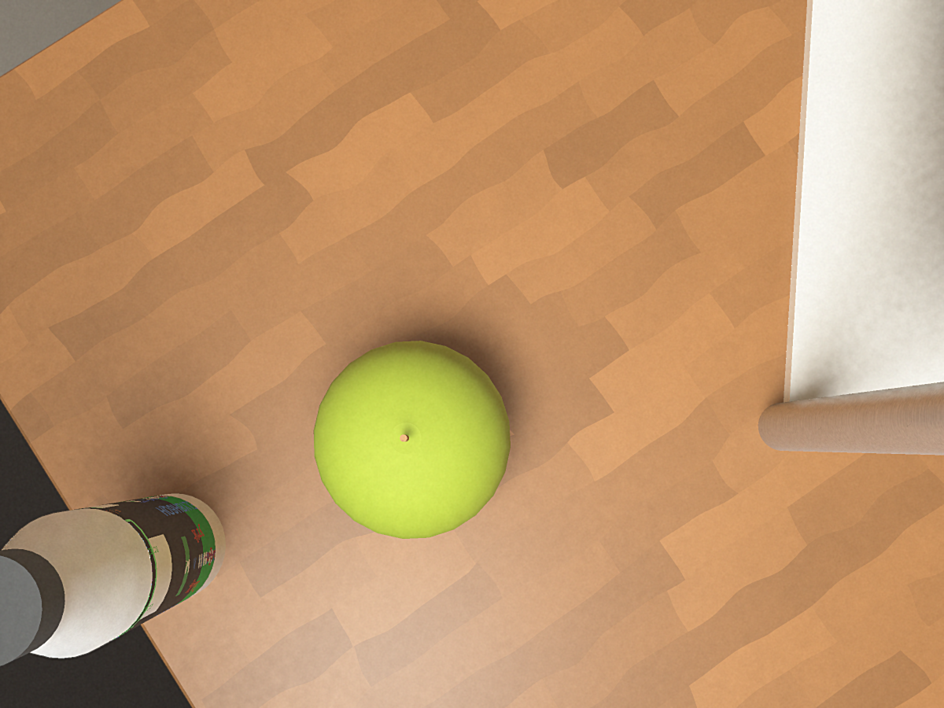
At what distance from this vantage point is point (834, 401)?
30.4cm

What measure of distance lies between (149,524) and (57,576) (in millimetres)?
61

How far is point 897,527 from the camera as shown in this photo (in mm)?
372

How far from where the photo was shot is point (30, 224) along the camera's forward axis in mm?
386

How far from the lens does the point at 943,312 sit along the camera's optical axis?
374mm

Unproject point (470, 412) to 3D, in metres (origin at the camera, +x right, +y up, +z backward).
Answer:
(0.000, -0.022, -0.312)

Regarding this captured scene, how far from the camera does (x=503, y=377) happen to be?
1.242 ft

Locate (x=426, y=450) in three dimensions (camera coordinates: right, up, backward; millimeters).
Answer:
(-16, -35, -304)

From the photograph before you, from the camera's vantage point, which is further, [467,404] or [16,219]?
[16,219]

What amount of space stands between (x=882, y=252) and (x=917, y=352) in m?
0.047

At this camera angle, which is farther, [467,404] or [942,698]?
[942,698]

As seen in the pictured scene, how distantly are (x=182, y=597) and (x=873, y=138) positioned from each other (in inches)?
13.97

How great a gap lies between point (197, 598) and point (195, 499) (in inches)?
1.69

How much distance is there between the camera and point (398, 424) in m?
0.305

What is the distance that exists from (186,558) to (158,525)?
20 mm

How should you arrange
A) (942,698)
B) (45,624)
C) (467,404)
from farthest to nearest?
1. (942,698)
2. (467,404)
3. (45,624)

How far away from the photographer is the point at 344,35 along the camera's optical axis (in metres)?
0.395

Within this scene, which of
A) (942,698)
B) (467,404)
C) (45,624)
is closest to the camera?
(45,624)

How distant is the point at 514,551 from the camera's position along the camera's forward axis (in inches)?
14.60

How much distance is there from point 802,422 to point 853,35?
0.188m

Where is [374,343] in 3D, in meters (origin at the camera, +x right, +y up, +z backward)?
(-0.044, 0.005, -0.380)

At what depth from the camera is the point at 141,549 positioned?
0.283 m
